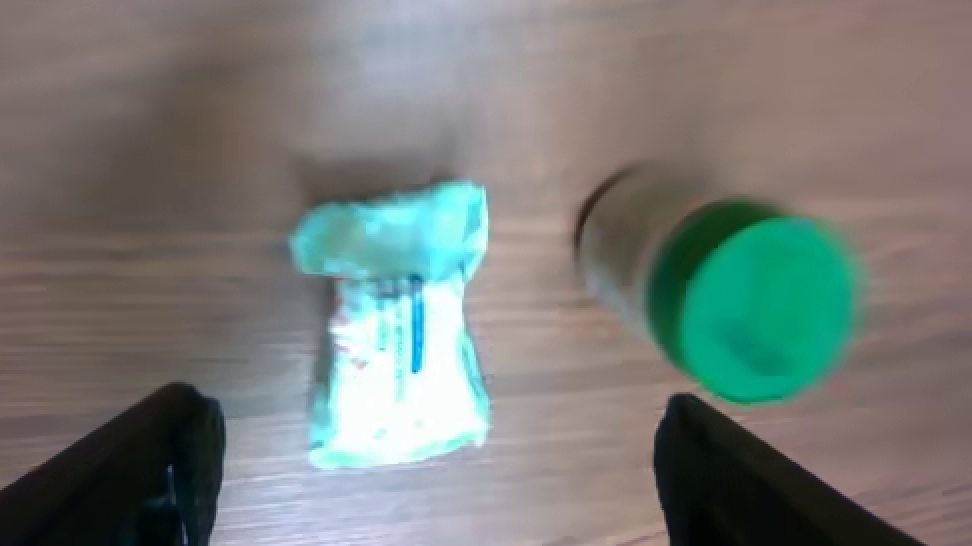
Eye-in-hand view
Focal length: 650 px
Do we move right or left to line up with the teal packet @ (401, 411)? Answer: left
Forward gap along the tool axis between gripper tips and the teal packet @ (401, 411)? Answer: around 4.7 inches
